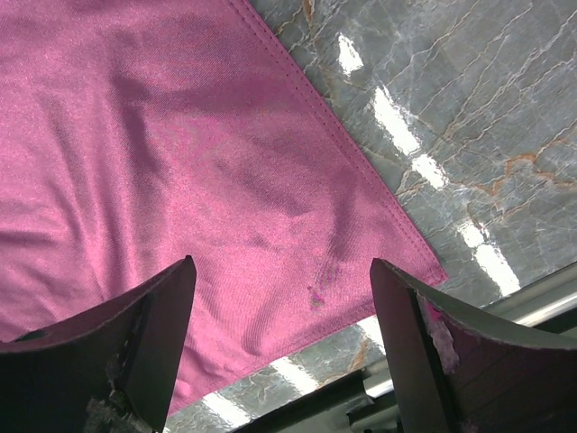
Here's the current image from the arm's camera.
Input: Would a 1.4 inches advance of the TCP along its approach vector fall short of the cloth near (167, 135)? Write 1 for yes and 0 for no.
Output: 1
Input: What's the lateral misalignment of the cloth relative to the jaws? Reply in plain English.
Output: The side-to-side move that centers the gripper on the cloth is 2.1 inches left.
